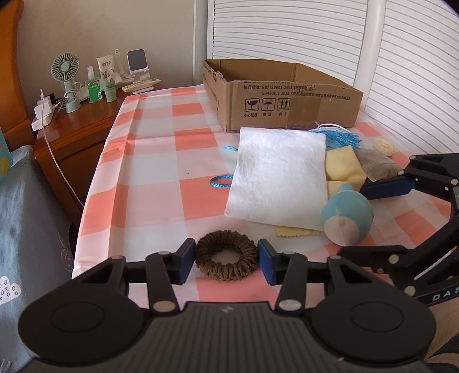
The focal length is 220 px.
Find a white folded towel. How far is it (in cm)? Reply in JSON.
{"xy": [279, 175], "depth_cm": 20.9}
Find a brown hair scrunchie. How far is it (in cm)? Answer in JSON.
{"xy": [225, 258], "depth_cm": 15.7}
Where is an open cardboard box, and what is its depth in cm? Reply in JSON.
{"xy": [281, 97], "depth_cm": 27.5}
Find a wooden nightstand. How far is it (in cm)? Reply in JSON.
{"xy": [74, 135], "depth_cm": 43.5}
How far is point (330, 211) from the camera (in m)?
0.16
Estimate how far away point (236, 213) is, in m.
0.19
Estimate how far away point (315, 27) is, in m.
0.47
